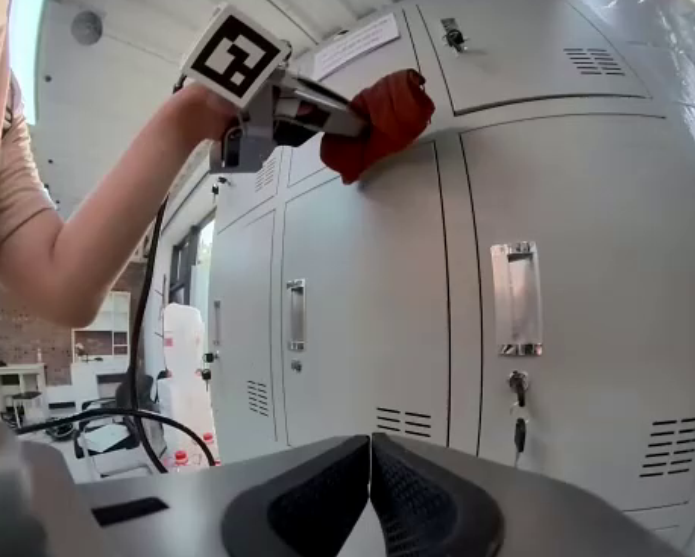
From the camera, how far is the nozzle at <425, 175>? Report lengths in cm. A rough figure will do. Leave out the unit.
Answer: nozzle not visible
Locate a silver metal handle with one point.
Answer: <518, 296>
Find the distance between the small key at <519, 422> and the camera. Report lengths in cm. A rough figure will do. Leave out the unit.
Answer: 13
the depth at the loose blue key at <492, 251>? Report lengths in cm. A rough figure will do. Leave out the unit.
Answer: not visible
